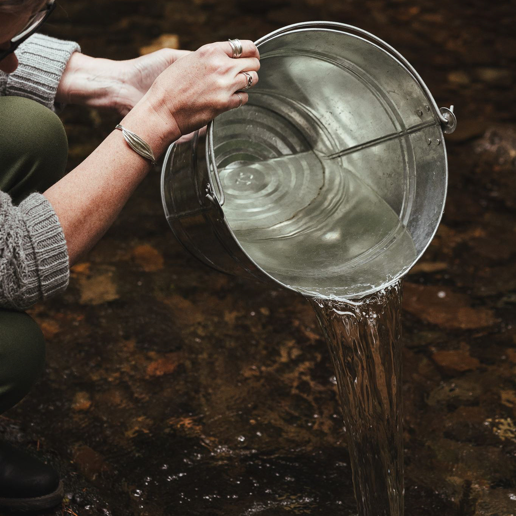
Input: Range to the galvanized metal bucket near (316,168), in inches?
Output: 48.3 in
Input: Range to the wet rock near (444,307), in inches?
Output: 56.4 in
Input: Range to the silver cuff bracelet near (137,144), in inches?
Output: 37.0 in
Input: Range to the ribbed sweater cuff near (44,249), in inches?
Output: 36.3 in
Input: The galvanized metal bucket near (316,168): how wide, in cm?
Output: 31.2 cm
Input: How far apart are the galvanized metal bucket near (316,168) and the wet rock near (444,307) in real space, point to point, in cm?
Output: 33.8 cm
